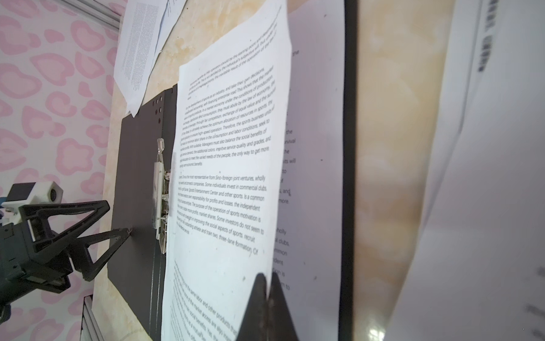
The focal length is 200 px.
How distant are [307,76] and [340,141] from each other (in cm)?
4.8

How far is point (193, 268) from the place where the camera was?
0.190m

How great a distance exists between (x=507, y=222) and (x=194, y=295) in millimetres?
207

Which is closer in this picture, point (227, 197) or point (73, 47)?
point (227, 197)

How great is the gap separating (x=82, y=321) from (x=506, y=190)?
0.821 m

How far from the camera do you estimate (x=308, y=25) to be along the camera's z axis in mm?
137

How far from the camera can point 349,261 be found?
0.368ft

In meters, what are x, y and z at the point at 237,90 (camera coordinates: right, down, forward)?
(-0.029, -0.062, 0.168)

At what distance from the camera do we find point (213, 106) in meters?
0.191

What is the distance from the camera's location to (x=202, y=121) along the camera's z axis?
0.203 m

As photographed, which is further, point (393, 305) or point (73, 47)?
point (73, 47)

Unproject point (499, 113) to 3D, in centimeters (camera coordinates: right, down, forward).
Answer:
(8.7, -2.1, 8.1)

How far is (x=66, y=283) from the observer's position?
276 millimetres

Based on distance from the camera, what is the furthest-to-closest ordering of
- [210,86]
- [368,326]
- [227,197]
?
[210,86], [227,197], [368,326]

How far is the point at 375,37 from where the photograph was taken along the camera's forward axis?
11.2cm

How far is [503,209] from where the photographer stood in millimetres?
79

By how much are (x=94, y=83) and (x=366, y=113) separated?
2.409 ft

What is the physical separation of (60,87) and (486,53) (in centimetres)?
77.3

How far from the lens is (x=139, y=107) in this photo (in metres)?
0.353

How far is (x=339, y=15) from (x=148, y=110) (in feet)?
1.022

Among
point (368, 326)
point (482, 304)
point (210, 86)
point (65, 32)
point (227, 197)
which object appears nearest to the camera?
point (482, 304)

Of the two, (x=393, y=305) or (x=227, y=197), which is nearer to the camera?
(x=393, y=305)

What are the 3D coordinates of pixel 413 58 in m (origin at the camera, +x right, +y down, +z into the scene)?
(0.068, -0.051, 0.100)
